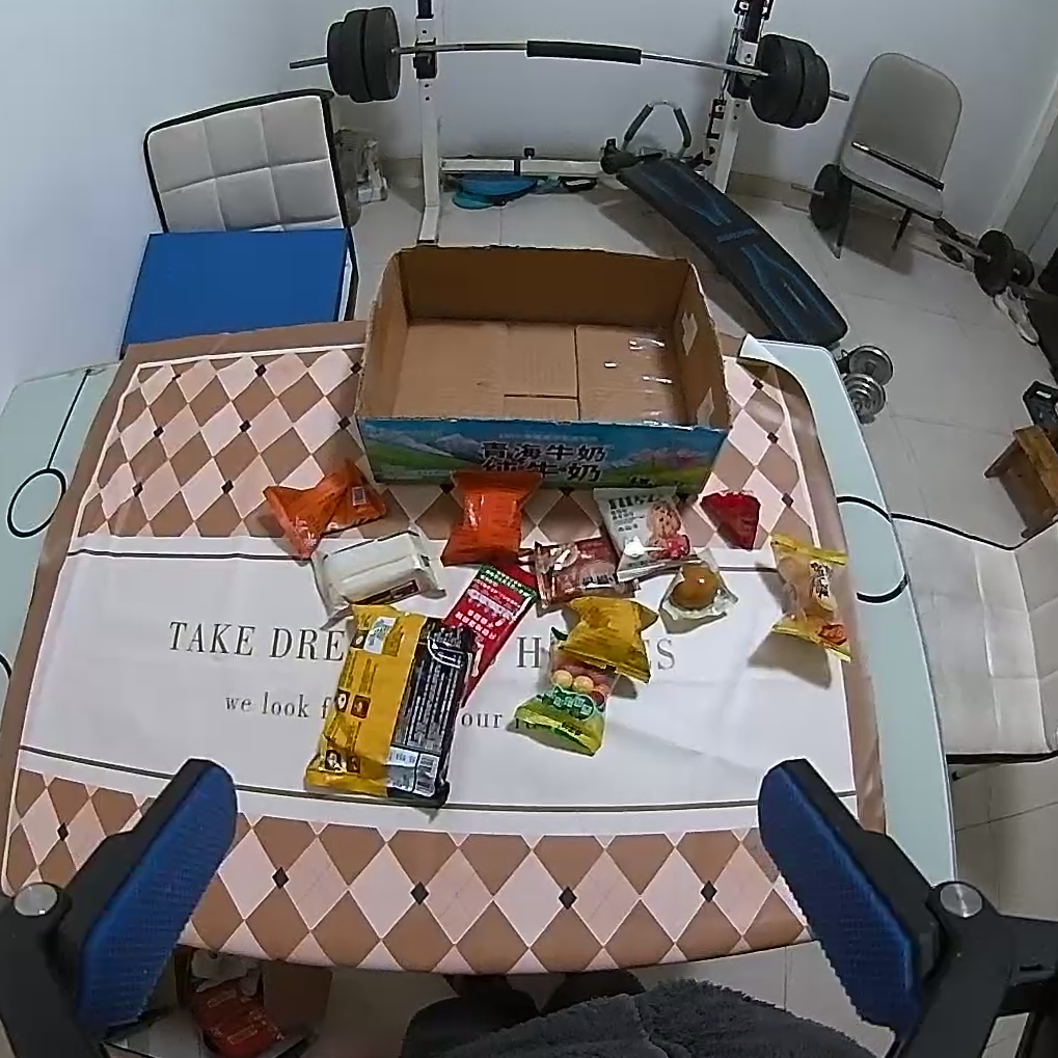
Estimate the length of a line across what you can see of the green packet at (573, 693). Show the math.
True span ≈ 7.1 cm
Endpoints: (552, 740), (588, 663)
Apparent span = √((588 - 552)² + (740 - 663)²) = 85 px
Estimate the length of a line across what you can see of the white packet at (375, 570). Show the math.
True span ≈ 11.5 cm
Endpoints: (315, 584), (437, 557)
Apparent span = √((437 - 315)² + (584 - 557)²) = 125 px
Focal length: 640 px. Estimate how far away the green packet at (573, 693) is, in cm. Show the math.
Depth = focal length × true span / apparent span = 640 × 7.1 / 85 = 53.5 cm
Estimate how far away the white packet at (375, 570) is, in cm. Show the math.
Depth = focal length × true span / apparent span = 640 × 11.5 / 125 = 58.9 cm
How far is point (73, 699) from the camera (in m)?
0.534
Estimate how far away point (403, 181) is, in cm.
210.4
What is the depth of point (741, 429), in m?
0.665
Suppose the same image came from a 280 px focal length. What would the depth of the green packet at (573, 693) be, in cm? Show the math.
Depth = focal length × true span / apparent span = 280 × 7.1 / 85 = 23.4 cm
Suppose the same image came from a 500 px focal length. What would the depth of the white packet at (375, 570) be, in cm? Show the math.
Depth = focal length × true span / apparent span = 500 × 11.5 / 125 = 46.0 cm
